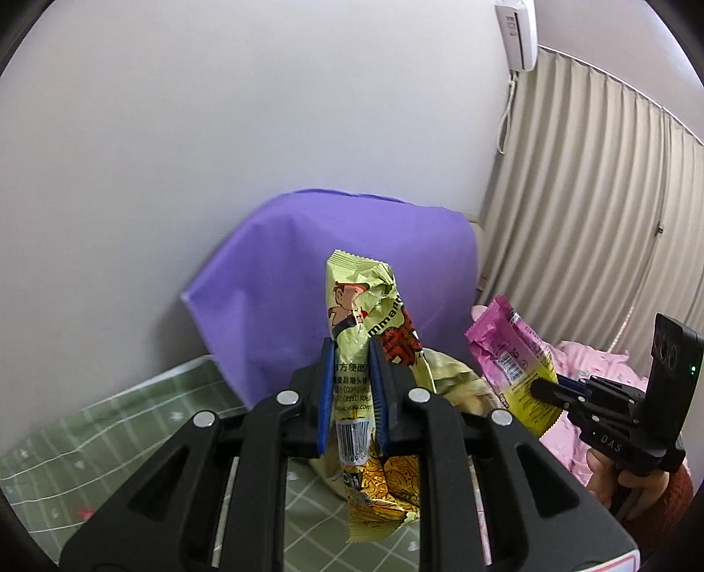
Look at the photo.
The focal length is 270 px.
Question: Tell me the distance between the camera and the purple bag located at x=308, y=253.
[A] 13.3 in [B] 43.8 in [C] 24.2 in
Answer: [A]

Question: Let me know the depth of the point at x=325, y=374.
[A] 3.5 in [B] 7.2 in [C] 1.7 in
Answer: [A]

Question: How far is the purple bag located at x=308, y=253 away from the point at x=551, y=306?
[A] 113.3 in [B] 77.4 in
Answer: [B]

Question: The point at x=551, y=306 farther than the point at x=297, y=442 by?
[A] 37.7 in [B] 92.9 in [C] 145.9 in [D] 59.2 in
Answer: [D]

